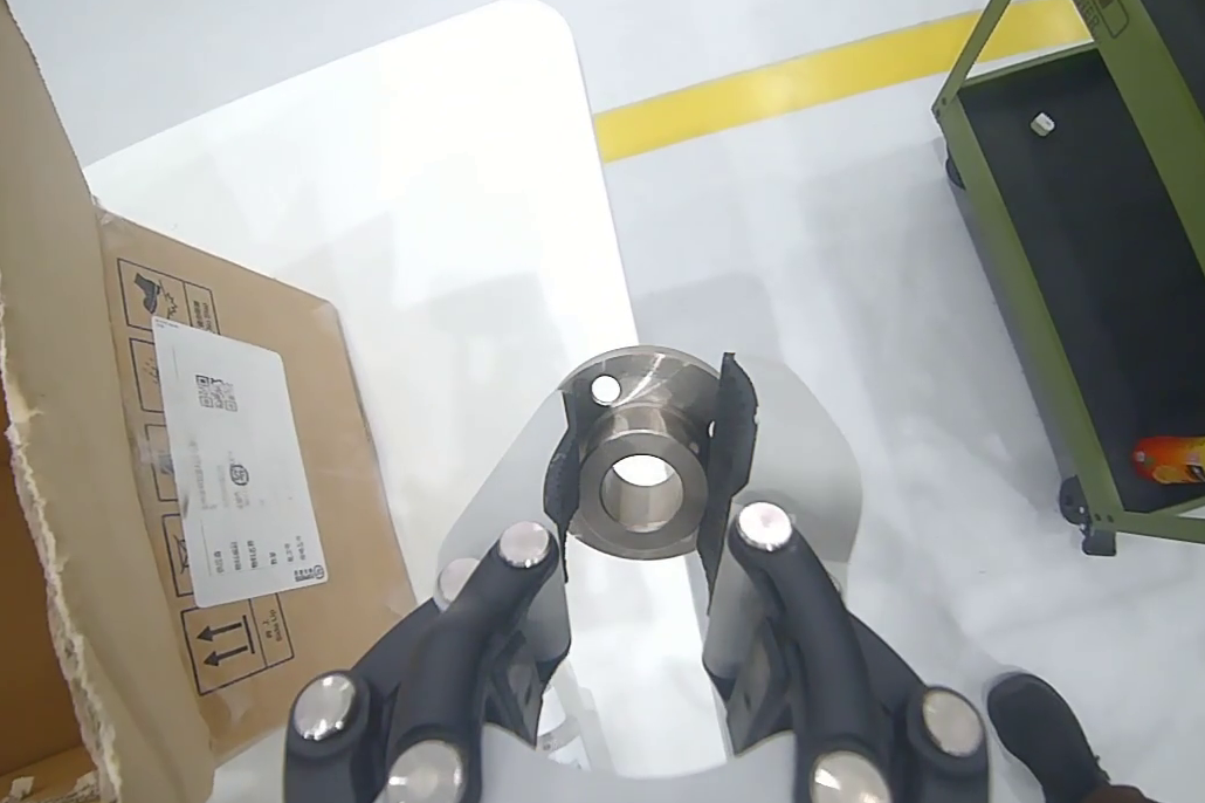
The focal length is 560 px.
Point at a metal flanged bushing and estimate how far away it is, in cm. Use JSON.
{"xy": [642, 399], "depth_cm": 12.9}
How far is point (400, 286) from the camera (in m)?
0.372
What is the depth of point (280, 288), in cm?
33.0
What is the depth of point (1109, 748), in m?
0.787
